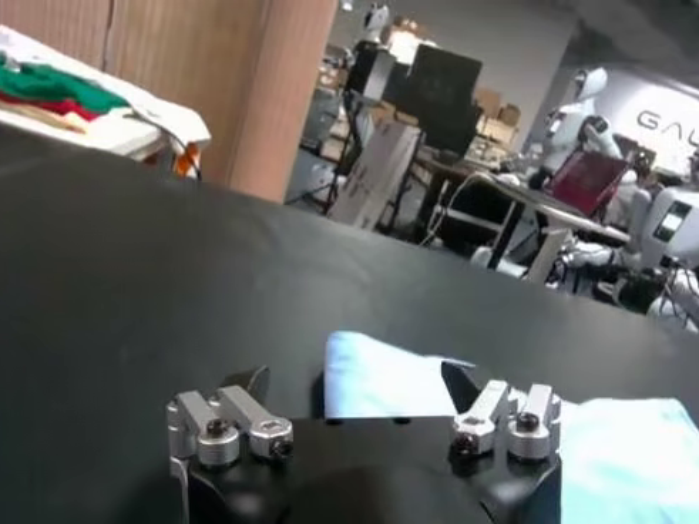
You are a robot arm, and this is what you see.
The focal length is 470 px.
Measure how far point (573, 190) and point (16, 182) are from each other. Answer in metres.
1.91m
Measure how far point (135, 63) and point (268, 221) are from each other. Answer in metres.
1.35m
Measure how far point (271, 44) and point (592, 49) are from each other. Answer in metres.
5.68m
Can you tell how far point (268, 221) is from the camera? Answer in metres.
0.52m
Is point (16, 182) at a shallower depth than point (573, 190)? Answer yes or no.
yes
what depth is point (271, 44) at
Answer in metres.
1.65m
what is distance of point (592, 49) to the camera
Answer in metres.
5.86m
